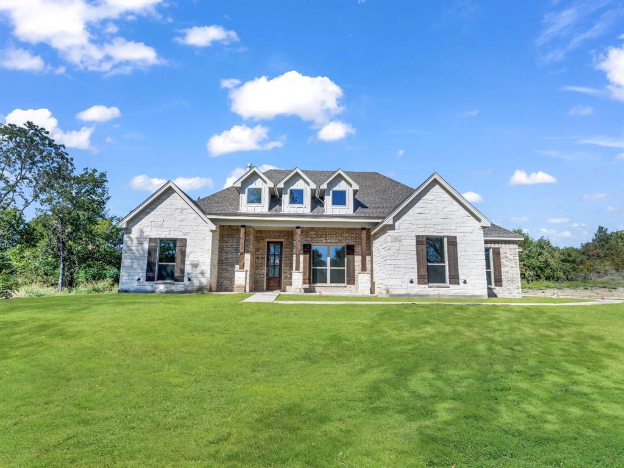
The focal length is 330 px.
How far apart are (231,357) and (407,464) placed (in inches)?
160

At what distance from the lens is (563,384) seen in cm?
555

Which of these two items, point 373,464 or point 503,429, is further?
point 503,429

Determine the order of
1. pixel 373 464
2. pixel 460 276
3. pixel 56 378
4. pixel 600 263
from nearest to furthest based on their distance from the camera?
1. pixel 373 464
2. pixel 56 378
3. pixel 460 276
4. pixel 600 263

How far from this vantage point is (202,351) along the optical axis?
6.79 metres

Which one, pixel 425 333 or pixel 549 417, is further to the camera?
pixel 425 333

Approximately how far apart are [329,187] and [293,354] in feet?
42.7

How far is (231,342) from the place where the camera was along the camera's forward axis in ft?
24.2

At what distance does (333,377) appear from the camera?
562 centimetres

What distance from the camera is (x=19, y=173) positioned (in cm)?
2620

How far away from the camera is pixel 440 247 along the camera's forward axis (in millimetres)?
15609

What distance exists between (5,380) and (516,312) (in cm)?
1282

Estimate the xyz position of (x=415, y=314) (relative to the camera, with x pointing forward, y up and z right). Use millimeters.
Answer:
(10031, -2464, 3171)

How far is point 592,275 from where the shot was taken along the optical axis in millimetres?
31047

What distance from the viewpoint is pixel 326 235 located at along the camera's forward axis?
18.7m

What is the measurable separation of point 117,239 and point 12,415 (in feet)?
86.5

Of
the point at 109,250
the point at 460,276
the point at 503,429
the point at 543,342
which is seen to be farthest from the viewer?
the point at 109,250

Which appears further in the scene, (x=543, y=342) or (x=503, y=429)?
(x=543, y=342)

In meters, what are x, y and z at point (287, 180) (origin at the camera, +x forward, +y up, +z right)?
(18.39, 2.98, -1.38)

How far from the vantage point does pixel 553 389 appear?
17.6 ft

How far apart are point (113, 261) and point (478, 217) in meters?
26.9

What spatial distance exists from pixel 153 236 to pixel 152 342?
1047 cm

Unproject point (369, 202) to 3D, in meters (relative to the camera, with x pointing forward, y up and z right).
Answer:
(19.61, 1.91, 3.44)
